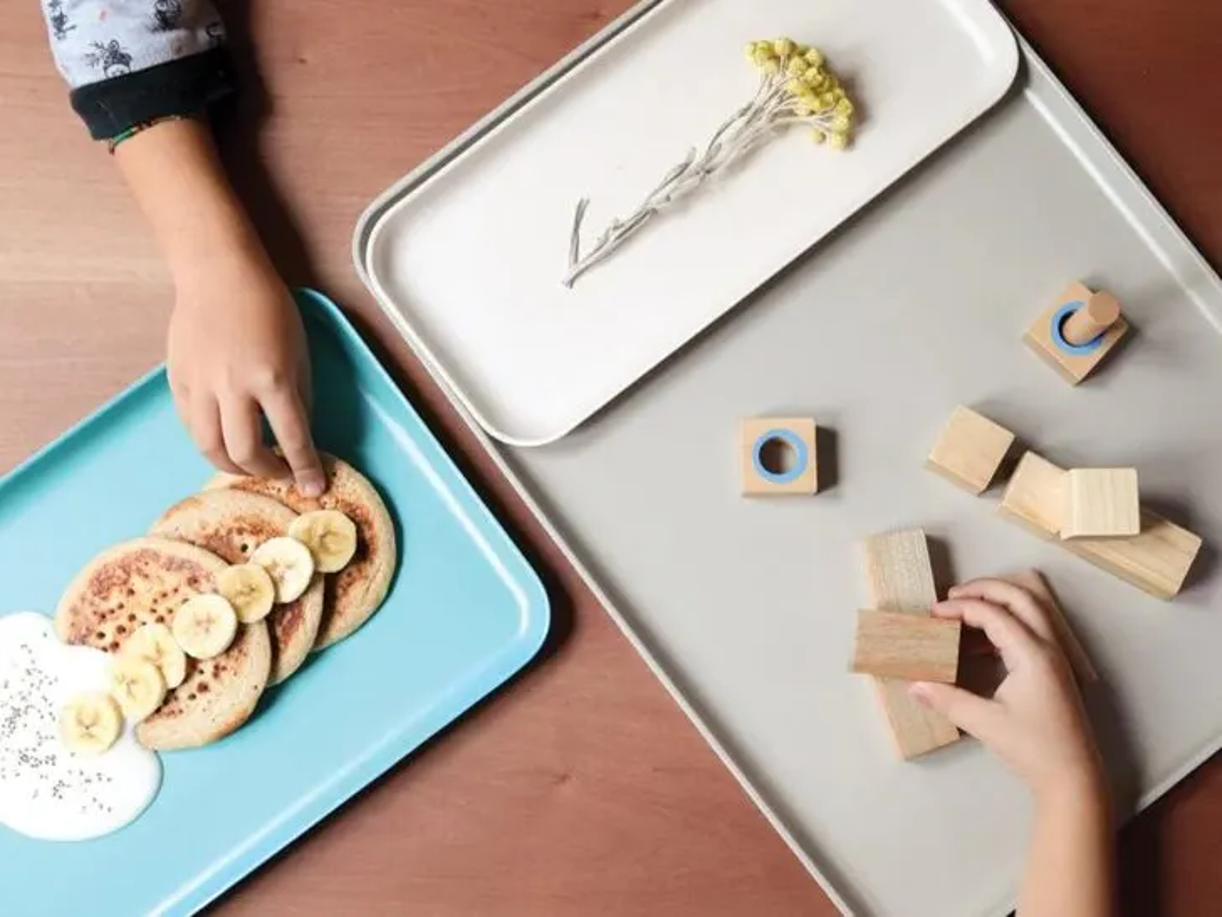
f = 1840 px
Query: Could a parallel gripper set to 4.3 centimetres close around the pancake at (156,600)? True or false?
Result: false
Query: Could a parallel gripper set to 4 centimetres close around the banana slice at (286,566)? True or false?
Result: true
